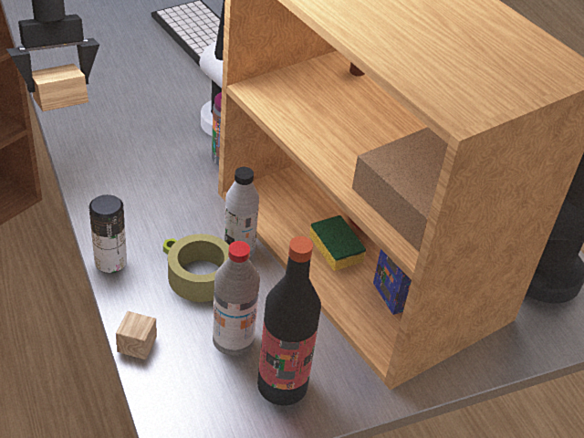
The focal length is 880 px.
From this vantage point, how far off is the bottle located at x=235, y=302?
4.2 ft
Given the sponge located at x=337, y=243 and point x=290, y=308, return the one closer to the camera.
point x=290, y=308
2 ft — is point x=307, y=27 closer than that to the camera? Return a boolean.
false
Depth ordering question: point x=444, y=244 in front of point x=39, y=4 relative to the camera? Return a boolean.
true
